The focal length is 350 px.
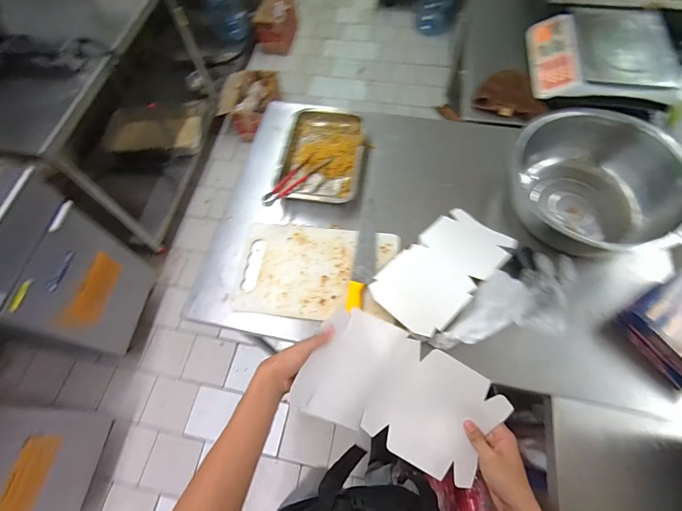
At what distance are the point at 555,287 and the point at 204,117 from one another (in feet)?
7.071

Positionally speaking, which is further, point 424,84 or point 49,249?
point 424,84

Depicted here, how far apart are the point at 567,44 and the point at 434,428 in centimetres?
111.1

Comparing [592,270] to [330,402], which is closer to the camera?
[330,402]

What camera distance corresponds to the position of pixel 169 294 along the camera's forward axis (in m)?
1.777

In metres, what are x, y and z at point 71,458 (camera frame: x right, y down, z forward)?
(-0.972, 0.733, 1.251)

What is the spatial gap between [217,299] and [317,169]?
42.4cm

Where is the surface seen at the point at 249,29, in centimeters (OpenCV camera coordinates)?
(-64.3, -159.3, 244.7)

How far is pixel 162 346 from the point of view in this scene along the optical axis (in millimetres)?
1642

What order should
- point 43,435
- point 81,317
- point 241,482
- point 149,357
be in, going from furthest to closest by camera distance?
point 149,357 > point 81,317 > point 43,435 > point 241,482

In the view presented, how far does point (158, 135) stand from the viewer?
2026mm

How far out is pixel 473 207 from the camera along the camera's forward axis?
3.083 ft

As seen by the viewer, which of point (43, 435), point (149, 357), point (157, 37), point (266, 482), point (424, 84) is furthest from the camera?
point (424, 84)

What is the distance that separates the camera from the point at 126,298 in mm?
1462

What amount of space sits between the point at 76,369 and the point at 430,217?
1.823m

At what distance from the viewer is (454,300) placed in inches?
28.97

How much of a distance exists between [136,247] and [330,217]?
1.250 m

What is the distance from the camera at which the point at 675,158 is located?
75.8cm

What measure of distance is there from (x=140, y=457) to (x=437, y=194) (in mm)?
1599

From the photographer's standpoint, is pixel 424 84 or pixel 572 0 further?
pixel 424 84

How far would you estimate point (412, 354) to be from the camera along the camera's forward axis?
22.06 inches

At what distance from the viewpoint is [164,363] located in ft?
5.334

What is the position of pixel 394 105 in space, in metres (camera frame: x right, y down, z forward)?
(0.356, -0.993, 2.290)
